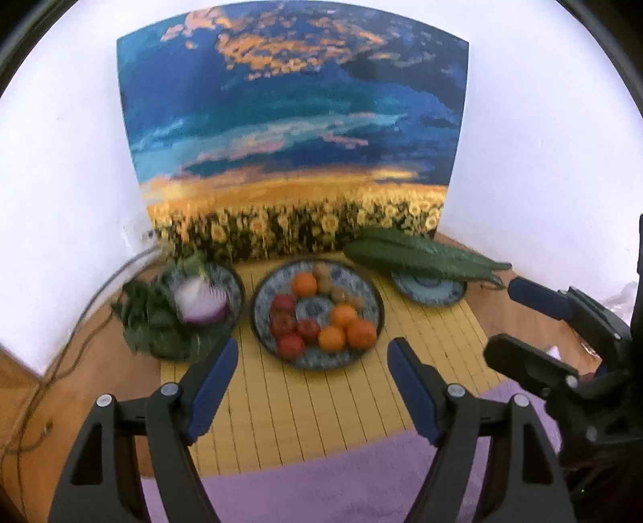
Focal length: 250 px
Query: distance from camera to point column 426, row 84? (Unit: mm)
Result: Looks like 243 millimeters.
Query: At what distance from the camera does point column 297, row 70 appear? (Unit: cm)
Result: 22.0 centimeters or so.
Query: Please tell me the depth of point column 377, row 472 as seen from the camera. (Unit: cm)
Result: Around 19.0 centimeters.
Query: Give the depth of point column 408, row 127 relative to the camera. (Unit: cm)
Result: It's 29.0 centimeters away.
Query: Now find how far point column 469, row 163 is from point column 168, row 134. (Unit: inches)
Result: I'd say 18.7 inches.
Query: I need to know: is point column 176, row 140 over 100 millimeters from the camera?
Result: Yes
